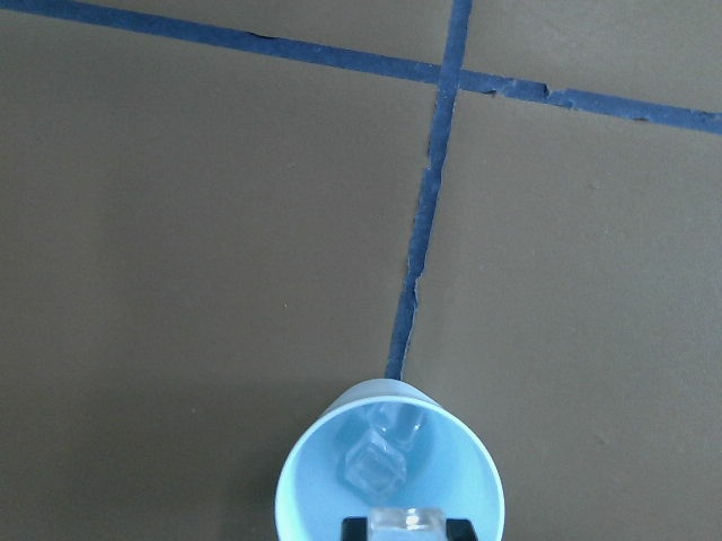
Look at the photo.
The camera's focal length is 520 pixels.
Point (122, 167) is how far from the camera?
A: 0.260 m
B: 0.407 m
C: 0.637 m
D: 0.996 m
A
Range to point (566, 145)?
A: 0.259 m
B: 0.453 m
A
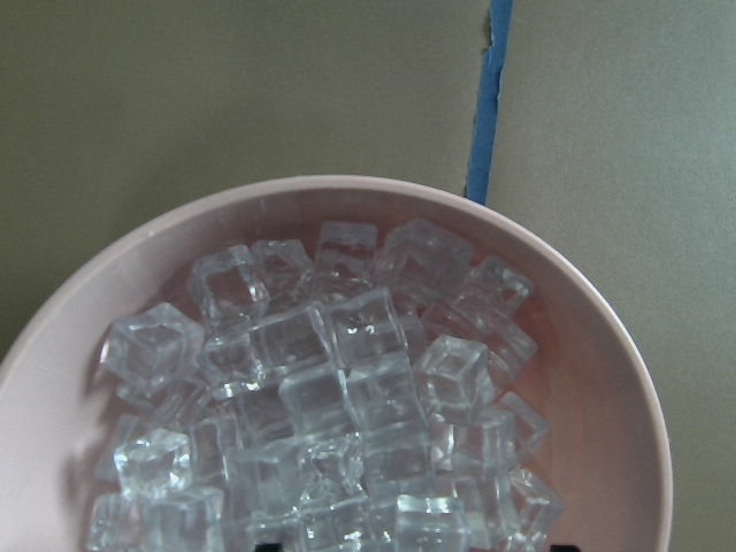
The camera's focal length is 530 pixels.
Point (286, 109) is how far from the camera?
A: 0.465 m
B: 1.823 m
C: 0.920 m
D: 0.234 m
D
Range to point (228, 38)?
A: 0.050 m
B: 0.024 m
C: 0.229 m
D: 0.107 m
C
